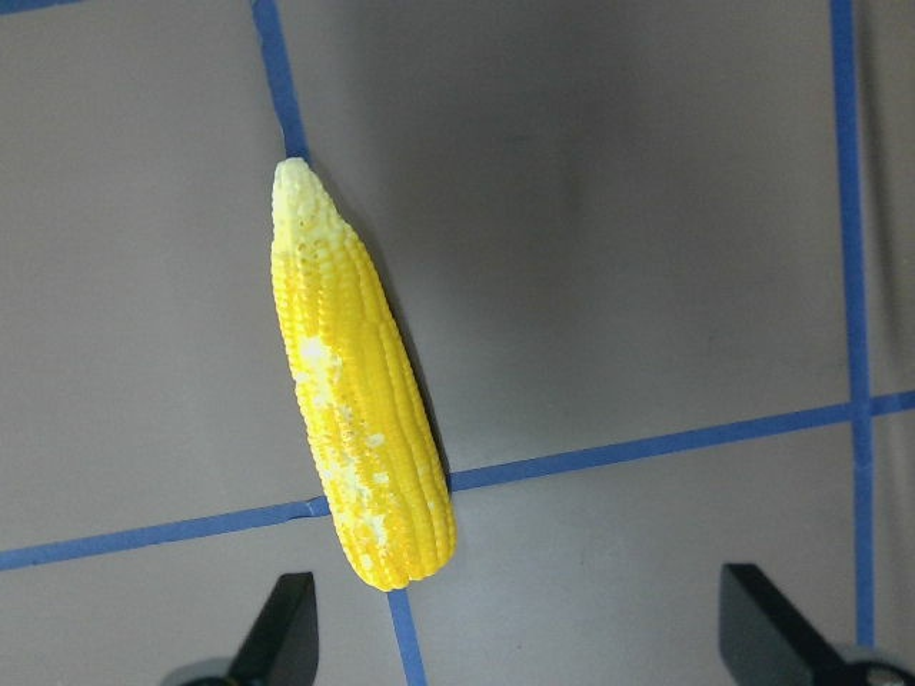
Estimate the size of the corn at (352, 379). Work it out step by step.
True span ≈ 18.2 cm
Edges: (287, 161), (412, 579)
Span in the image = √((412 − 287)² + (579 − 161)²) = 436 px
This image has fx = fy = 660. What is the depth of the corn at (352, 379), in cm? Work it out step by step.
Distance from the camera = focal length × true span ÷ span in the image = 660 × 18.2 ÷ 436 = 27.6 cm
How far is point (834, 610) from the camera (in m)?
0.35
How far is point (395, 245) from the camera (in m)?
0.29
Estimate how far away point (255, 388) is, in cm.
30.8
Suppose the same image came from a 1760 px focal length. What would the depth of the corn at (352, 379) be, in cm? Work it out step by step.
Distance from the camera = focal length × true span ÷ span in the image = 1760 × 18.2 ÷ 436 = 73.5 cm
